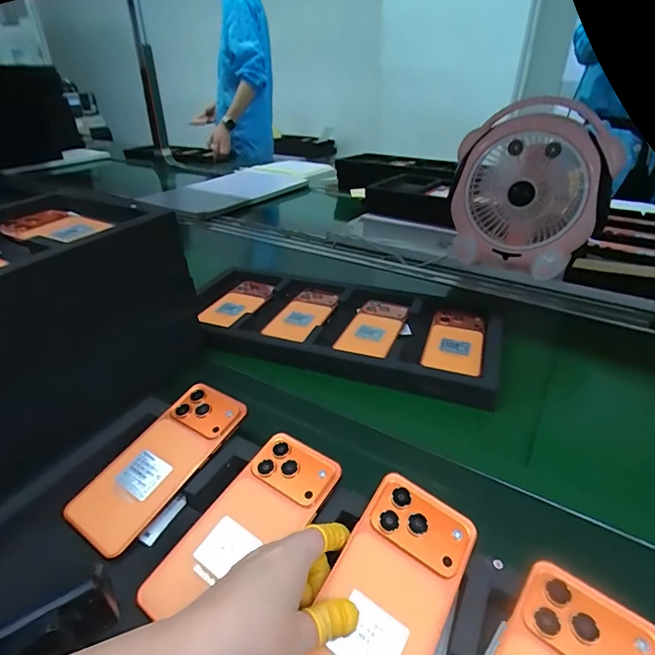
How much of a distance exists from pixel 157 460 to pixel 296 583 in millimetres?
199

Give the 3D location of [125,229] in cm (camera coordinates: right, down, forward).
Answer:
(-21.3, -10.3, 43.8)

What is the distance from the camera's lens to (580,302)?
70.2cm

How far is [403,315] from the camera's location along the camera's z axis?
0.645m

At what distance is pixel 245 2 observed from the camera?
1.770 metres

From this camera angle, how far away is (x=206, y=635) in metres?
0.209

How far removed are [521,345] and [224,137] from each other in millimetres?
1718

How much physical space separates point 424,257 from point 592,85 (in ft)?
3.204

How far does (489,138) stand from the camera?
2.330 feet

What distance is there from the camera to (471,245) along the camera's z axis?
767 millimetres

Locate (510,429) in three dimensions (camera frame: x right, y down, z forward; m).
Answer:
(0.202, 0.113, 0.461)

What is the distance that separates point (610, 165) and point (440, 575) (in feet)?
2.120

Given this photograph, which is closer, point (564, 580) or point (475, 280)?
point (564, 580)

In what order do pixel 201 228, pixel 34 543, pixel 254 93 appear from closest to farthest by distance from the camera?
pixel 34 543 < pixel 201 228 < pixel 254 93

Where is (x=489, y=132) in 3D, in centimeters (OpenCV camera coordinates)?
(27.6, -33.2, 71.0)

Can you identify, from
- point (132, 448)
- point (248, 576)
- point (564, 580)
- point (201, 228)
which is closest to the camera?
point (248, 576)

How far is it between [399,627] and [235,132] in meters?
2.022

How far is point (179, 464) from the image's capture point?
0.376 meters

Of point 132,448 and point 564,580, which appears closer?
point 564,580

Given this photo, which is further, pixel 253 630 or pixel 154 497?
pixel 154 497

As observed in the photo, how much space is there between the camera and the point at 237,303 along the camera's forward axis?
67.9cm

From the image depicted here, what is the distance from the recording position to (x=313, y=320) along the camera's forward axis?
61.8cm

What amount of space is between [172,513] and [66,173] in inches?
73.53
